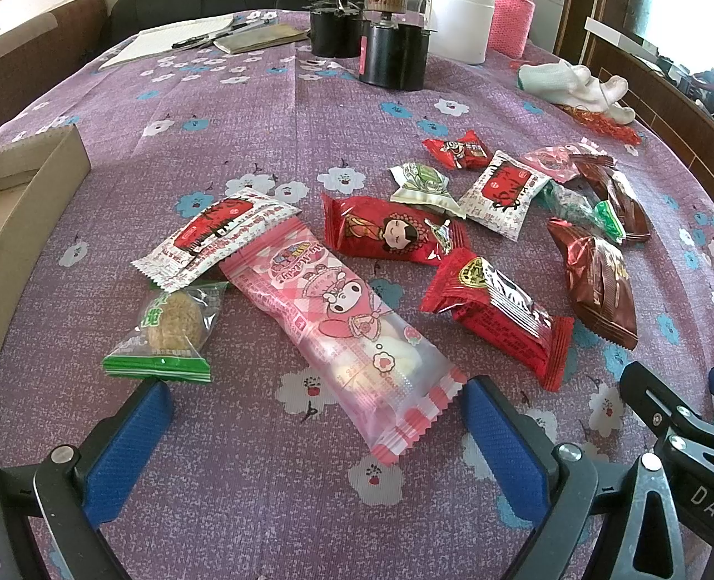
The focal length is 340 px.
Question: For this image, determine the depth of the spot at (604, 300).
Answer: 11.9cm

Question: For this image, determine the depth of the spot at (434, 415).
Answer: 10.2cm

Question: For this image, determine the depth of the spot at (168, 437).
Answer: 9.5cm

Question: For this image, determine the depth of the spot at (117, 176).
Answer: 17.1cm

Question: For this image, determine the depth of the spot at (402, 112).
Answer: 22.8cm

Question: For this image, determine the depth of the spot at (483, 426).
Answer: 9.7cm

